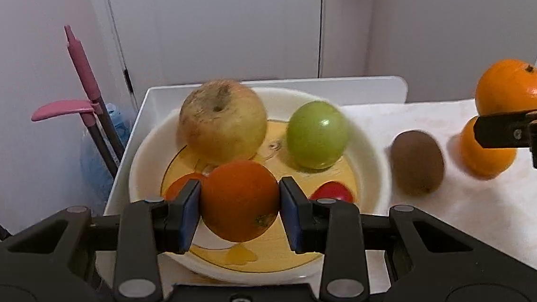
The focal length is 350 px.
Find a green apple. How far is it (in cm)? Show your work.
Pixel: (317, 135)
Endpoints: (300, 169), (332, 105)
Apparent size = sqrt((332 - 300)**2 + (169 - 105)**2) = 72 px
True size ~ 6.0 cm
Distance from the camera = focal length * true size / apparent size = 350 * 6.0 / 72 = 29.2 cm
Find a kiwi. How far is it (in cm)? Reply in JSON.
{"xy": [418, 162], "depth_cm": 26.5}
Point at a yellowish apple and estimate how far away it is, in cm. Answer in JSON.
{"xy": [221, 123], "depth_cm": 27.1}
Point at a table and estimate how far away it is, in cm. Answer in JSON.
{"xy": [530, 233], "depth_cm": 21.7}
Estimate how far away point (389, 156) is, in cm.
30.7
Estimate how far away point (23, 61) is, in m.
0.784
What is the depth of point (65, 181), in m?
0.968
